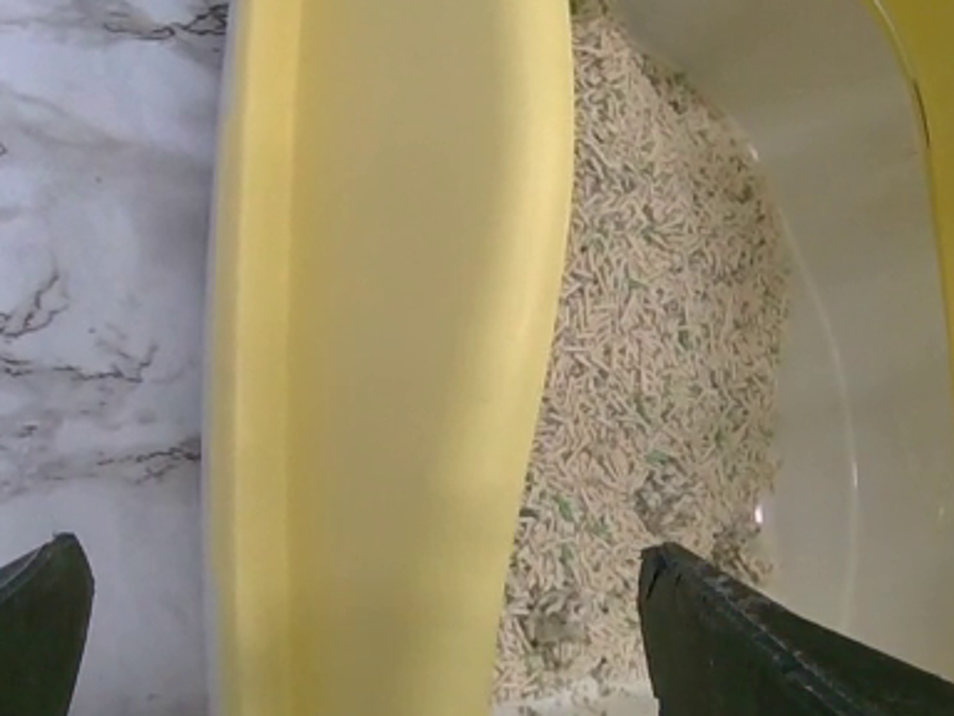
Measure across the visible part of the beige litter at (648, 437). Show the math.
Real span: about 23.4 cm
Opposite edges: (624, 687), (684, 81)
Apparent span = sqrt((684 - 624)^2 + (687 - 81)^2) = 609 px
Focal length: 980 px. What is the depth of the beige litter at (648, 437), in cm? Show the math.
Distance = focal length * real span / apparent span = 980 * 23.4 / 609 = 37.7 cm
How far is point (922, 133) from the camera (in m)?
0.348
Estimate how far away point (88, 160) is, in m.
0.269
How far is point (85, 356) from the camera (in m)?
0.261
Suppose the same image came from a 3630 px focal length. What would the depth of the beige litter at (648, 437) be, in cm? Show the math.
Distance = focal length * real span / apparent span = 3630 * 23.4 / 609 = 139.5 cm
